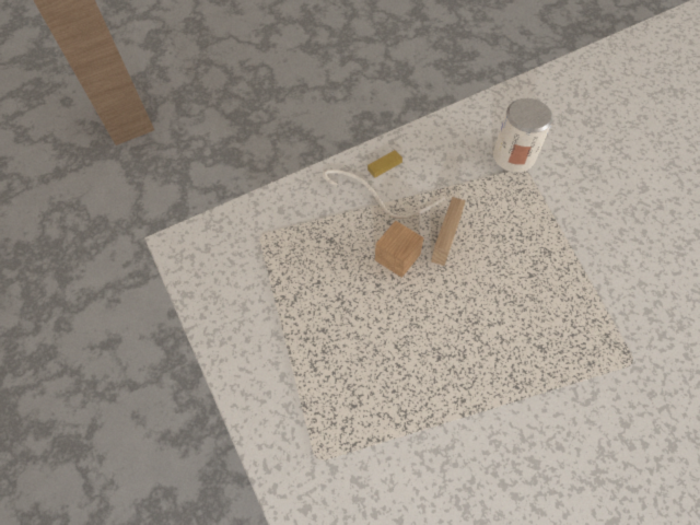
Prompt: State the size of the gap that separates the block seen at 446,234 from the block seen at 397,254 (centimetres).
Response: 2

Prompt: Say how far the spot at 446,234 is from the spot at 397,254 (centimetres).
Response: 9

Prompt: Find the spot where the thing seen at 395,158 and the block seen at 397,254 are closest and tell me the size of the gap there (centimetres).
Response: 13

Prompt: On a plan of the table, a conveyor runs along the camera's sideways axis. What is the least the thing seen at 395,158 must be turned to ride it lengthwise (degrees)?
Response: 34

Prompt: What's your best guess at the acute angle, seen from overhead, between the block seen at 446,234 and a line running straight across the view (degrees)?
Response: 69

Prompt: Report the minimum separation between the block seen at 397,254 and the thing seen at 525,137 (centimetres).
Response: 23

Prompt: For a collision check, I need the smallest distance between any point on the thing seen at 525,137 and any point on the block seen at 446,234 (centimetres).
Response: 13

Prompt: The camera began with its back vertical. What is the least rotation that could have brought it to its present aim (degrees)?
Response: 61

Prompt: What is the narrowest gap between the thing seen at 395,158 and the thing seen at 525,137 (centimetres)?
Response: 16

